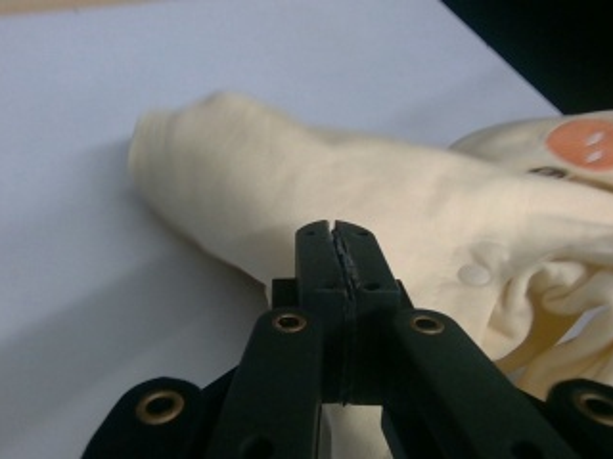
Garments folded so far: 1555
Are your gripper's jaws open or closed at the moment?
Closed
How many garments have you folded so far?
I have folded 1555 garments so far.
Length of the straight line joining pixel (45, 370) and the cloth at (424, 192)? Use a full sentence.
The straight-line distance between pixel (45, 370) and the cloth at (424, 192) is 6.0 in.
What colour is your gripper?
My gripper is black, with brass-coloured rings around its holes.
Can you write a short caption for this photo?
A robot gripper hovers over a crumpled garment lying on a pale table.
